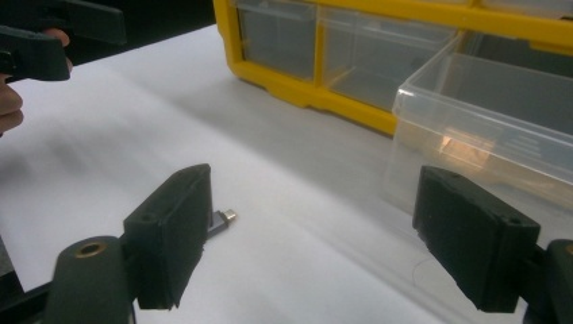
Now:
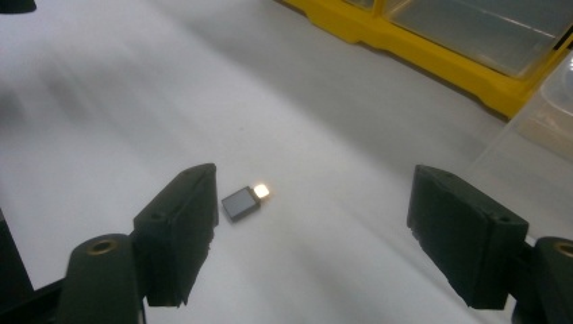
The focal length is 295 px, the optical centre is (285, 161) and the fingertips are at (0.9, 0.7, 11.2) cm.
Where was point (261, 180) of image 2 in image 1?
[229, 206]
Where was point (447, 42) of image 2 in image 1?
[372, 101]
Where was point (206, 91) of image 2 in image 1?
[186, 146]
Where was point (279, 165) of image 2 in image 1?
[244, 195]
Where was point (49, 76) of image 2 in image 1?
[54, 142]
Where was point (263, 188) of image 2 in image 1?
[231, 212]
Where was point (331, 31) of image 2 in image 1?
[286, 100]
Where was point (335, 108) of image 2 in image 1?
[291, 153]
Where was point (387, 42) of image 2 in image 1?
[328, 104]
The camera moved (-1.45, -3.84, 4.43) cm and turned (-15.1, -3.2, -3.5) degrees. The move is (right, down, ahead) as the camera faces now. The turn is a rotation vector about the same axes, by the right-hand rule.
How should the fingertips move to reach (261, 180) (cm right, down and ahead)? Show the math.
In image 1: (229, 206)
Lens distortion: small
With the camera's turn undone = (229, 206) rotated by (15.1, 3.2, 3.5) degrees = (246, 125)
Shift in y = 125 − 180 = -55 px
Pixels from centre = 125 − 161 = -36 px
Depth = (focal length × move down − pixels from centre × move ahead) / shift = (295 × (-3.84) − (-36) × 4.43) / (-55) = (-1132.8 − (-159.48)) / (-55) = -973.32 / (-55) = 17.7 cm
Right of the camera = (x − centre x) × depth / focal length = (261 − 285) × 17.7 / 295 = -1.4 cm
Down from the camera = (y − centre y) × depth / focal length = (180 − 161) × 17.7 / 295 = 1.1 cm
Offset = (right, down, depth) − fingertips = (-1.4, 1.1, 17.7) − (0.9, 0.7, 11.2) = (-2.3, 0.4, 6.5) cm
Is that point where the fingertips would close? no
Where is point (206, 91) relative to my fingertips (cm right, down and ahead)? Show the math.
In image 1: (186, 146)
Lens distortion: small
With the camera's turn undone = (186, 146) rotated by (15.1, 3.2, 3.5) degrees = (203, 60)
Shift in y = 60 − 91 = -31 px
Pixels from centre = 60 − 161 = -101 px
Depth = (focal length × move down − pixels from centre × move ahead) / shift = (295 × (-3.84) − (-101) × 4.43) / (-31) = (-1132.8 − (-447.43)) / (-31) = -685.37 / (-31) = 22.1 cm
Right of the camera = (x − centre x) × depth / focal length = (206 − 285) × 22.1 / 295 = -5.9 cm
Down from the camera = (y − centre y) × depth / focal length = (91 − 161) × 22.1 / 295 = -5.2 cm
Offset = (right, down, depth) − fingertips = (-5.9, -5.2, 22.1) − (0.9, 0.7, 11.2) = (-6.8, -5.9, 10.9) cm
Is that point where the fingertips would close? no
